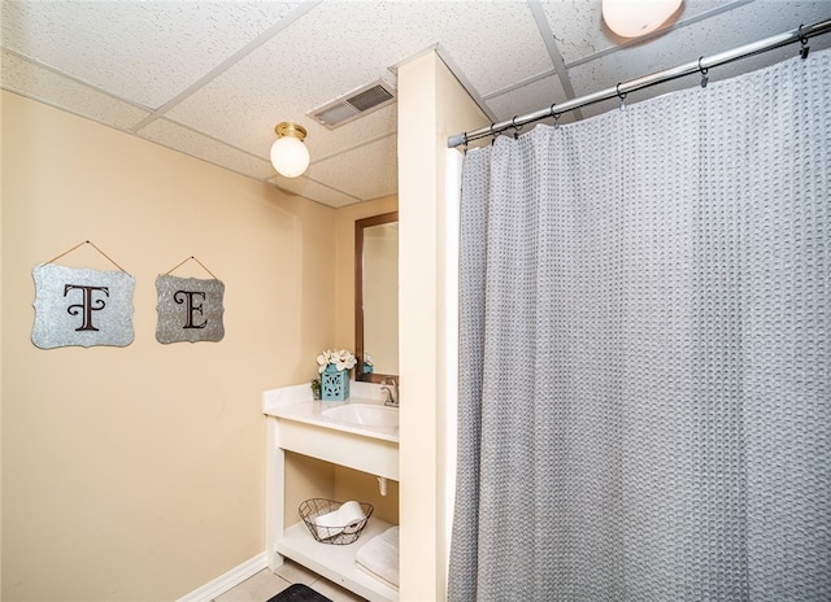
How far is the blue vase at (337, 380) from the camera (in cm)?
223.4
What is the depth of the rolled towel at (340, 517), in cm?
196.8
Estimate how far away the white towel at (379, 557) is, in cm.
166.8
